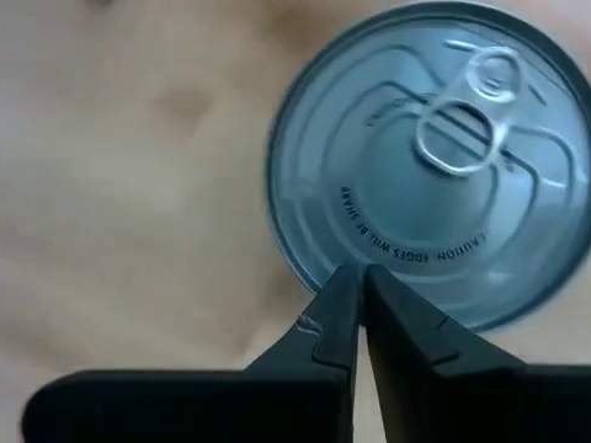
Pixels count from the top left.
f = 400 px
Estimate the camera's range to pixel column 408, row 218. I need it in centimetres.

12.3 cm.

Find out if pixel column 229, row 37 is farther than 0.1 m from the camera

Yes.

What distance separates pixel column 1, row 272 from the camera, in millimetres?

182 mm.

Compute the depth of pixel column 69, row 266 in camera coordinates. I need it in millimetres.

172 mm.

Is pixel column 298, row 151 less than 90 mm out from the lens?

No.

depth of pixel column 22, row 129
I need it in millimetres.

168 mm.

